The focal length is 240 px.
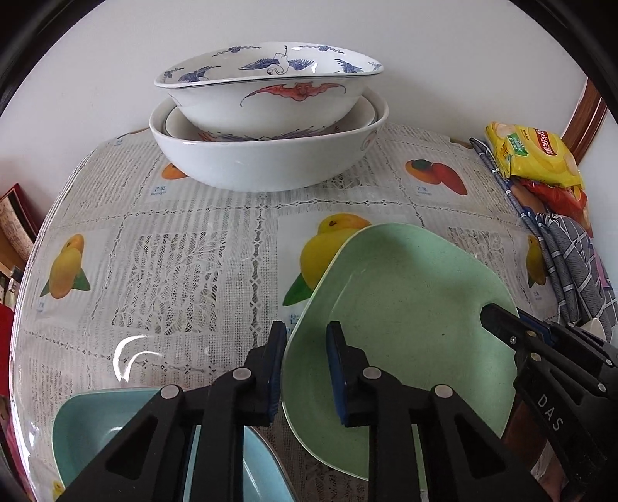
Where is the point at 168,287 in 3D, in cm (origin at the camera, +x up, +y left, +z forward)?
(-1.2, 8.8, 13.6)

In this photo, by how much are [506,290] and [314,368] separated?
13.7cm

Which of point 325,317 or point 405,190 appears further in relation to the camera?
point 405,190

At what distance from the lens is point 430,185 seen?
8.14 inches

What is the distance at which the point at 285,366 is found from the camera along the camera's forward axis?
9.8 cm

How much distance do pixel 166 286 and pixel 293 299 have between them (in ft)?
0.275

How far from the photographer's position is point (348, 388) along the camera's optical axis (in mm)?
72

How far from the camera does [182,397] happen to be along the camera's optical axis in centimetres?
6.4

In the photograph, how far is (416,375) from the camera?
12.1 centimetres

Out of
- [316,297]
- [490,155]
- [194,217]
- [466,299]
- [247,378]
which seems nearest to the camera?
[247,378]

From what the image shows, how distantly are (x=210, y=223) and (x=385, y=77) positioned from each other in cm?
28.9

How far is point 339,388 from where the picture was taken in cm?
7.5

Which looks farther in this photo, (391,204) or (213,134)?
(391,204)

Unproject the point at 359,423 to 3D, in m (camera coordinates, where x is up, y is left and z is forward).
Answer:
(-0.051, -0.018, 0.065)

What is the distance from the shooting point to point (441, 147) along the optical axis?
0.844 ft

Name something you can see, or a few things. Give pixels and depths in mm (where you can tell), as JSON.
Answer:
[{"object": "light blue square plate", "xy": [87, 426]}, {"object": "lace-and-fruit tablecloth", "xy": [174, 263]}, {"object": "pale green square melamine-looking plate", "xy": [406, 321], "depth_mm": 137}]

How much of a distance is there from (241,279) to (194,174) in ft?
0.259

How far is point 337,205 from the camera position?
0.575 ft
